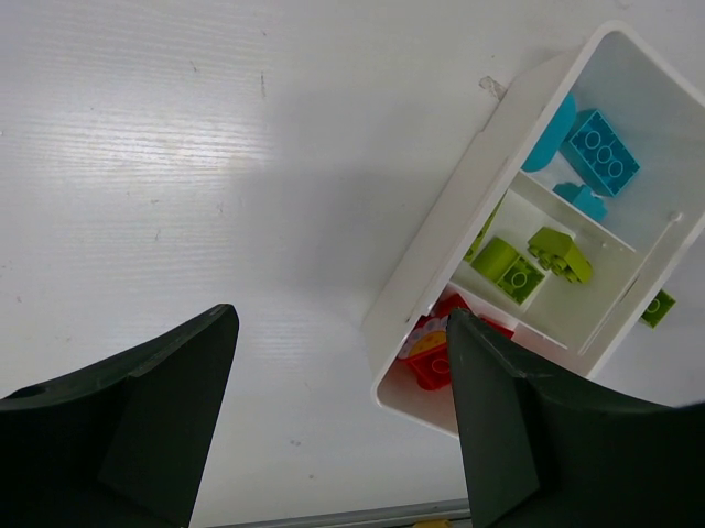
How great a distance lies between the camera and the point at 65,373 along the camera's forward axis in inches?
13.07

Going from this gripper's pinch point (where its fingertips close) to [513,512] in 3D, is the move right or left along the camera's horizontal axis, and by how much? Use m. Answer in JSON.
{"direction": "right", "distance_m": 0.037}

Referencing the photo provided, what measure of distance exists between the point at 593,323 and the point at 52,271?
0.395m

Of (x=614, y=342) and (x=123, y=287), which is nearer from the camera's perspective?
(x=614, y=342)

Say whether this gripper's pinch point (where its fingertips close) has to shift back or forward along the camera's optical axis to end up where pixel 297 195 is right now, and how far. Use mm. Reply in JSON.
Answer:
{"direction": "forward", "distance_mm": 175}

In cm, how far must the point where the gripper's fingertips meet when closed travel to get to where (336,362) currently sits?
22.7

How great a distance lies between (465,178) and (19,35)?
0.997ft

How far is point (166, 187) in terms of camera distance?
30.8 centimetres

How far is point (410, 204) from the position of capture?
340 millimetres

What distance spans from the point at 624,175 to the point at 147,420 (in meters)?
0.370

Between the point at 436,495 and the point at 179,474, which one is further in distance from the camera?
the point at 436,495

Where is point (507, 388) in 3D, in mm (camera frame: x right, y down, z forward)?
(30, 24, 84)

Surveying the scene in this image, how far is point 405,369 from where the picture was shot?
316 millimetres

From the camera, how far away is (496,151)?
0.922 feet

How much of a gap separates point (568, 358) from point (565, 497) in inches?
11.19

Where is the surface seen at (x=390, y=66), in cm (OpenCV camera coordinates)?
(2.7, -14.5, 31.0)

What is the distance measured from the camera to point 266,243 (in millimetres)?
330

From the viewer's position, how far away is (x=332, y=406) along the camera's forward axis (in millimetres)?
378

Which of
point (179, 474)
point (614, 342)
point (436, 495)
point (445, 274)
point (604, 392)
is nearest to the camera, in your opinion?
point (604, 392)

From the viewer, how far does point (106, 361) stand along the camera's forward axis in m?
0.096

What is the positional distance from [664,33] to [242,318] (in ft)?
1.319

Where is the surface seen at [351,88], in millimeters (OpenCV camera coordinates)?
(0, -129, 310)

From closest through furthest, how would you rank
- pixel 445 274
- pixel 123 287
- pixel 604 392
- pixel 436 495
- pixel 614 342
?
pixel 604 392, pixel 445 274, pixel 614 342, pixel 123 287, pixel 436 495

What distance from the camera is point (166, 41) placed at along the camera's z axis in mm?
283

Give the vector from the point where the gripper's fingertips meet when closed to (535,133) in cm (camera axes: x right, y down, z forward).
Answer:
(11.1, -9.4, 9.7)

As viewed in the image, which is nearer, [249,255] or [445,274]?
[445,274]

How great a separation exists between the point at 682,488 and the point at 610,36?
27.4 centimetres
